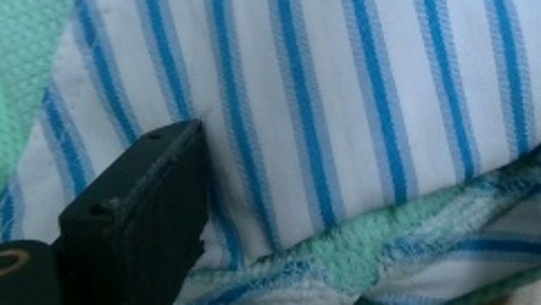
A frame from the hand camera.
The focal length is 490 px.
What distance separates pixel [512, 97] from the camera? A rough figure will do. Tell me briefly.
Approximately 0.09 m.
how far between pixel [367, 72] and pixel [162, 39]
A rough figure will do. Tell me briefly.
About 0.04 m, straight-line.
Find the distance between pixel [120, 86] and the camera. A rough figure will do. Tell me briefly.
Depth: 0.10 m.
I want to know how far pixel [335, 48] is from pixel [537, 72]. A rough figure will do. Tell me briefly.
Around 0.04 m.
